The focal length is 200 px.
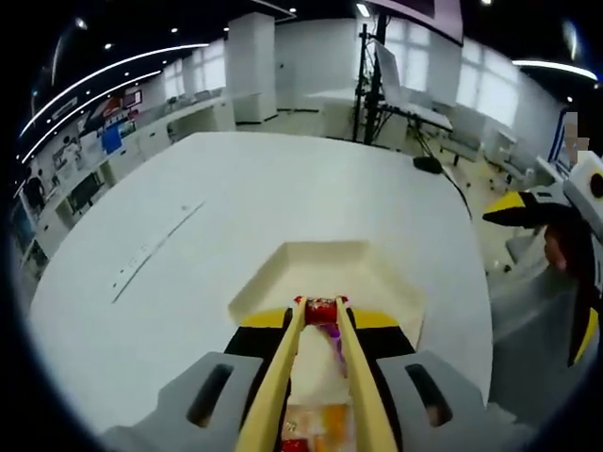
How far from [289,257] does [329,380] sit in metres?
0.165

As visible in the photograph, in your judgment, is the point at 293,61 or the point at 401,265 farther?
the point at 293,61

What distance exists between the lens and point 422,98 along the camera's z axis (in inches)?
118.70

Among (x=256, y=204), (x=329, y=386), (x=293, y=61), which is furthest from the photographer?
(x=293, y=61)

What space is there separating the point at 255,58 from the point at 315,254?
419.0cm

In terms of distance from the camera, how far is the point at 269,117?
382.0 cm

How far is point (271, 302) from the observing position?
225mm

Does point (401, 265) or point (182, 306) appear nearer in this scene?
point (182, 306)

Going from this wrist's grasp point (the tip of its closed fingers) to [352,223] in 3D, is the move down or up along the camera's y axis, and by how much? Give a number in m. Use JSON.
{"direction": "up", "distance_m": 0.049}

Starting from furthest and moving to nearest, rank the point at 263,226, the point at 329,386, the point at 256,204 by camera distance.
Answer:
the point at 256,204 > the point at 263,226 > the point at 329,386

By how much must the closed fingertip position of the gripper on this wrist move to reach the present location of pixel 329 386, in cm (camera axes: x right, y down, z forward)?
(1.5, 11.2, 2.4)

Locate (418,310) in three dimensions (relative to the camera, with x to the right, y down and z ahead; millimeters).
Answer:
(117, 101, 192)

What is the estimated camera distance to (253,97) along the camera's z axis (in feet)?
10.599

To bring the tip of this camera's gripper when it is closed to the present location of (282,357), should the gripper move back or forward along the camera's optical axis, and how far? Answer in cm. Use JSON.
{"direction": "back", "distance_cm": 6.4}

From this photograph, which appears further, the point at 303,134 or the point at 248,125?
the point at 248,125

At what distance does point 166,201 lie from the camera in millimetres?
392

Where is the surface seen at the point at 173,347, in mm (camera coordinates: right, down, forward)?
(-181, 158, 165)

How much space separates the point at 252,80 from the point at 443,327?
4342 millimetres

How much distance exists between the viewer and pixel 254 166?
0.502 m

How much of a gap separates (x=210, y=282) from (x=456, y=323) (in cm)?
34.8

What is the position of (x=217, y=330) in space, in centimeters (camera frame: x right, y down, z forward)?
(-12.2, 13.2, 19.5)

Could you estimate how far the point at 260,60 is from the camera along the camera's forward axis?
2840 millimetres

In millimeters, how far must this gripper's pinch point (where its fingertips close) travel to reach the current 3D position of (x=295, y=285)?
127

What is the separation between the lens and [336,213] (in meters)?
0.359

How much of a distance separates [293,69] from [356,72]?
140.8 centimetres

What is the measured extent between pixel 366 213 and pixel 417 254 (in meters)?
0.121

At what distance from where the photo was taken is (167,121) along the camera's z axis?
1590mm
